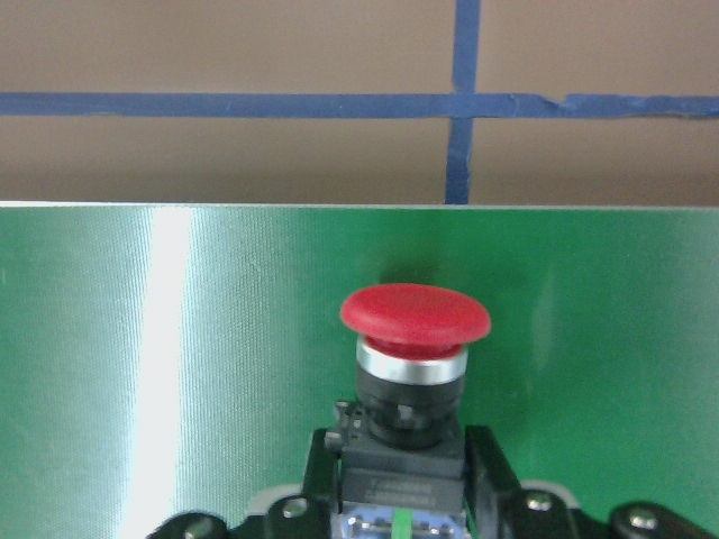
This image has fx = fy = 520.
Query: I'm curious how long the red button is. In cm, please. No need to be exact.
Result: End to end, the red button spans about 4 cm.
